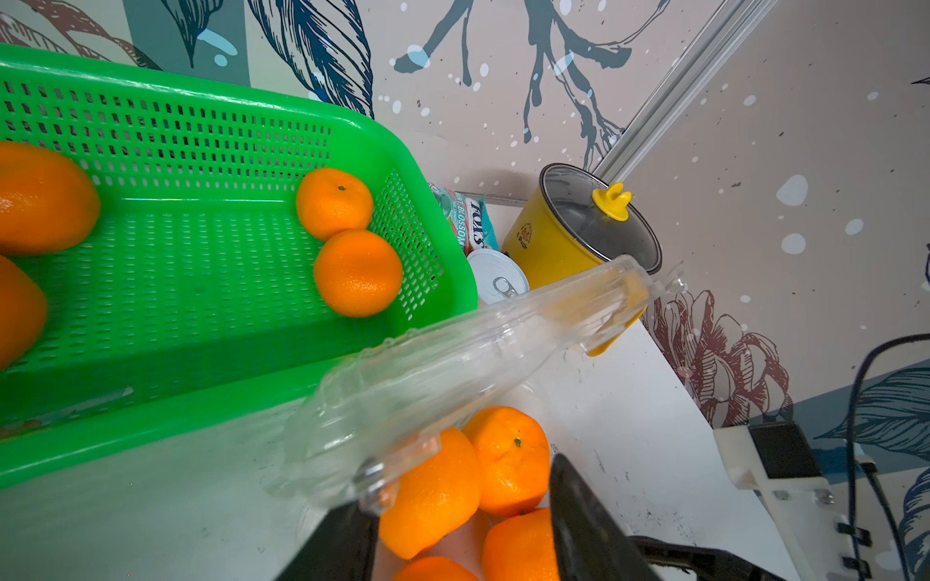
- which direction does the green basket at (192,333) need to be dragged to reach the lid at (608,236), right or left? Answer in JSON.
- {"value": "right"}
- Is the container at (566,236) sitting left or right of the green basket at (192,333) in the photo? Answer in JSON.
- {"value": "right"}
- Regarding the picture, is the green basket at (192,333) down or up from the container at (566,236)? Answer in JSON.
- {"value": "down"}
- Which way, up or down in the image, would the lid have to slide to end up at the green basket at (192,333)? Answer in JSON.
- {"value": "down"}
